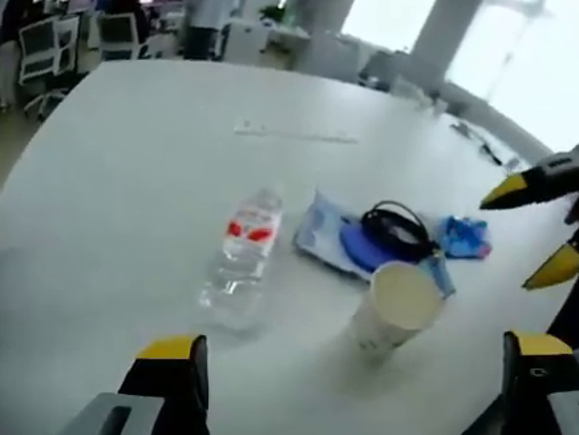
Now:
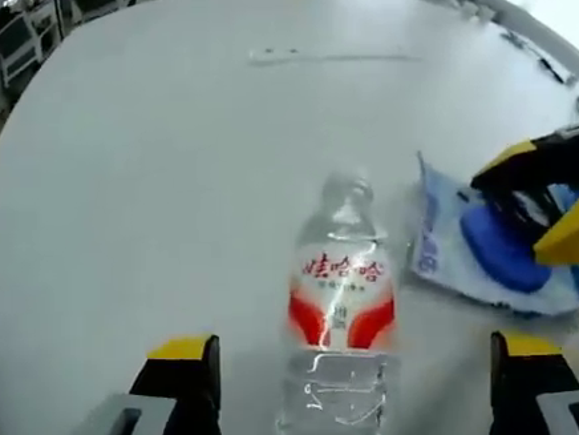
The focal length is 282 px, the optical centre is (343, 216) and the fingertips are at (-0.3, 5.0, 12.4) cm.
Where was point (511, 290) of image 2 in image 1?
[362, 269]
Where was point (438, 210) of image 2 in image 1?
[323, 221]
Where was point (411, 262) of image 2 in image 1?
[296, 239]
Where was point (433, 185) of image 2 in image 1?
[323, 207]
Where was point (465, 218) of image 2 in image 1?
[343, 230]
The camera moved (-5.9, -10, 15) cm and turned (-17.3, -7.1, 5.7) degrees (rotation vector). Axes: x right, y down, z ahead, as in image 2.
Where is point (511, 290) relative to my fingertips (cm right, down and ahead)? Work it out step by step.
Same point in image 1: (362, 269)
Lens distortion: too large to triangulate
Depth ≈ 19.0 cm
Right of the camera ≈ 13.4 cm
Down from the camera ≈ 5.8 cm
From the fingertips = (right, down, depth) − fingertips = (13.4, 5.8, 19.0) − (-0.3, 5.0, 12.4) = (13.7, 0.8, 6.6) cm
Would the fingertips close on that exact spot? no
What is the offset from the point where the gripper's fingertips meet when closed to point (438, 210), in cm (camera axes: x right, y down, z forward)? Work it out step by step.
Same point in image 1: (323, 221)
Lens distortion: small
Corrected for the turn = (323, 221) rotated by (17.3, 7.1, -5.7) degrees = (354, 134)
Disparity in x = 354 − 438 = -84 px
Pixels from centre = 354 − 343 = 11 px
Depth = (focal length × move right − pixels from centre × move ahead) / disparity = (282 × (-5.9) − 11 × 15) / (-84) = (-1663.8 − 165) / (-84) = -1828.8 / (-84) = 21.8 cm
Right of the camera ≈ 7.6 cm
Down from the camera ≈ -0.5 cm
From the fingertips = (right, down, depth) − fingertips = (7.6, -0.5, 21.8) − (-0.3, 5.0, 12.4) = (7.9, -5.5, 9.4) cm
Would the fingertips close on that exact spot? no
